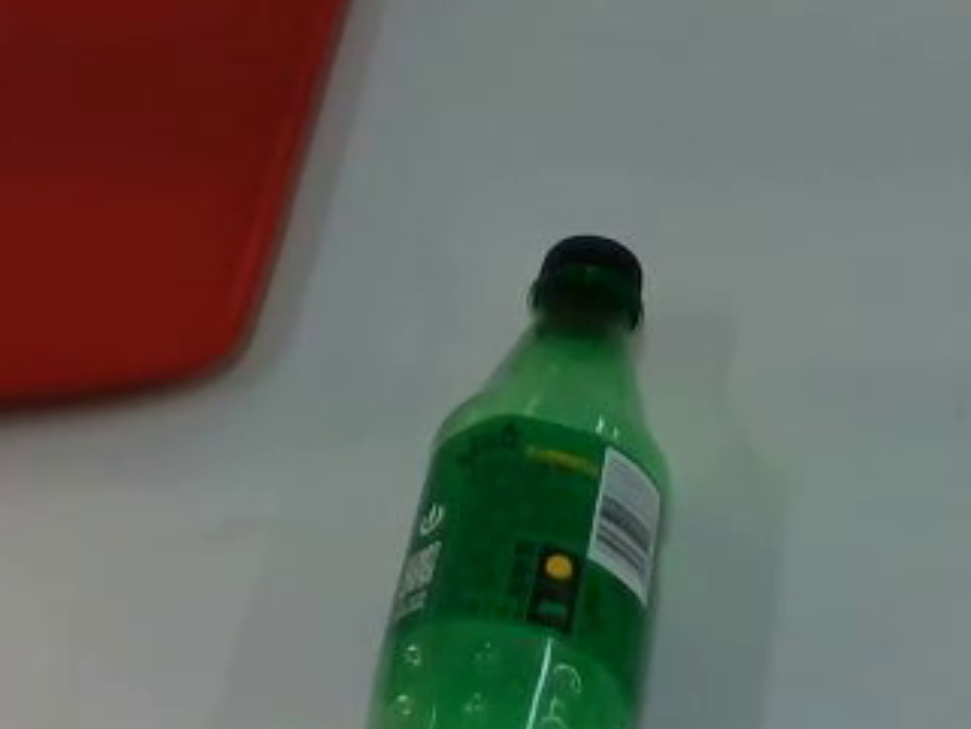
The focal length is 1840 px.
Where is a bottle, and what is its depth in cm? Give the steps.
Location: (512, 645)
Edge pixels: (383, 654), (640, 693)
Apparent size = √((640 - 383)² + (693 - 654)²) = 260 px
Actual size ≈ 5.9 cm
Depth = focal length × actual size / apparent size = 1840 × 5.9 / 260 = 41.8 cm
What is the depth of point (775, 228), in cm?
56.7
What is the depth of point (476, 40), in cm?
63.7
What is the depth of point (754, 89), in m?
0.612
